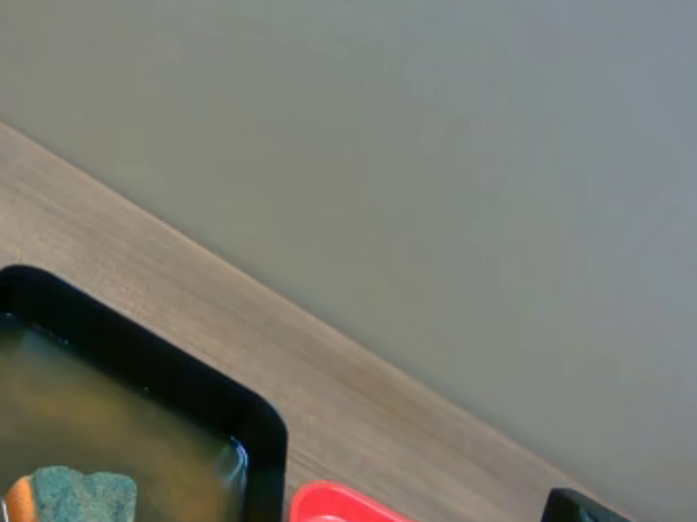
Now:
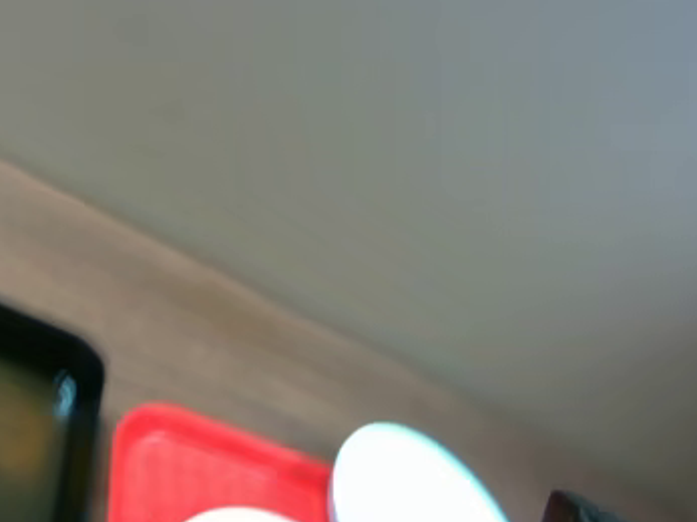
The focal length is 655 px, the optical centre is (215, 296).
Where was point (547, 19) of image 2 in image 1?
out of view
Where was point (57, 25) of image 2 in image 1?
[243, 101]
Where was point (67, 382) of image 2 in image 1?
[239, 446]
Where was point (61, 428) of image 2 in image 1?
[235, 491]
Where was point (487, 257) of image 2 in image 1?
[685, 364]
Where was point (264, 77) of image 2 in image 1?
[445, 157]
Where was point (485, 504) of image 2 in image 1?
out of view
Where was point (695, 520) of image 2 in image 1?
out of view
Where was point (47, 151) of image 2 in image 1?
[217, 221]
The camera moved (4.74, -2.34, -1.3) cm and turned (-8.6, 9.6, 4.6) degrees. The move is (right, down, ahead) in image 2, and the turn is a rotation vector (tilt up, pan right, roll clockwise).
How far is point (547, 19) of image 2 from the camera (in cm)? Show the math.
Same point in image 1: out of view, so can't triangulate
Depth by eye ≈ 54.8 cm
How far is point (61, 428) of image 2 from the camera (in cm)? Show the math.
Same point in image 1: (235, 491)
Lens distortion: small
Without the rotation = (235, 491) rotated by (8.6, -9.6, -4.6) degrees = (137, 391)
Shift in x = 137 - 61 = 76 px
Pixels from centre = 137 - 215 = -78 px
Depth = (focal length * move right - pixels from centre * move ahead) / shift = (655 * 4.74 - (-78) * (-1.3)) / 76 = (3104.7 - 101.4) / 76 = 3003.3 / 76 = 39.5 cm
